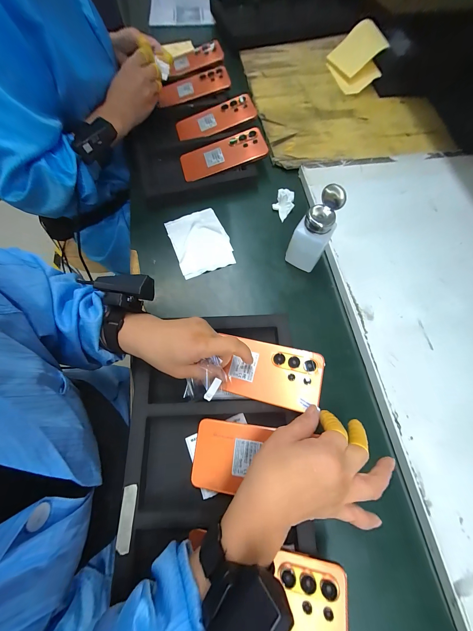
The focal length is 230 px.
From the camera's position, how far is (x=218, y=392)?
32.7 centimetres

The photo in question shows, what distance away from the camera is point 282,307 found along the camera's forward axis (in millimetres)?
386

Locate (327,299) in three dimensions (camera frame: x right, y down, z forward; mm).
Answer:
(147, -25, 378)

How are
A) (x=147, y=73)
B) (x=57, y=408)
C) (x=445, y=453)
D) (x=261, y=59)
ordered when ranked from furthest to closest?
1. (x=261, y=59)
2. (x=147, y=73)
3. (x=445, y=453)
4. (x=57, y=408)

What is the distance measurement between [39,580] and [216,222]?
0.481 m

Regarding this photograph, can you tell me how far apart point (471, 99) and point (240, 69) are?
542 millimetres

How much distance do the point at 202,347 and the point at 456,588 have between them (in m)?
0.376

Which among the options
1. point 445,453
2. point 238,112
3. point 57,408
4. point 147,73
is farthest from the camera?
point 238,112

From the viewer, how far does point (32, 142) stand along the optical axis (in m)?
0.331

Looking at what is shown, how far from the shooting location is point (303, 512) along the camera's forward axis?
0.205 m

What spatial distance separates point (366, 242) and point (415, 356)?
0.204 meters

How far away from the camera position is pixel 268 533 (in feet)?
0.633

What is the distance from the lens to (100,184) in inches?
18.06

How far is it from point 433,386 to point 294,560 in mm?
277

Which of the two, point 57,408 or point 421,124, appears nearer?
point 57,408

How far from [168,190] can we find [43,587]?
0.514 metres

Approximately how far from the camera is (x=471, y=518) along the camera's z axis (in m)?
0.271

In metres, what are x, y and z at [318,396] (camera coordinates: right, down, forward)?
(0.102, 0.100, 0.289)

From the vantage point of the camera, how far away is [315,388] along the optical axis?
0.960 feet

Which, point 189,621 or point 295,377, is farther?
point 295,377

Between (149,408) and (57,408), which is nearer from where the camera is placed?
(57,408)

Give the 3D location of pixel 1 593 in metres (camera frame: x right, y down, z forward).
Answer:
(-0.163, 0.193, 0.162)

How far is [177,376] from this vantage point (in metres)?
0.288
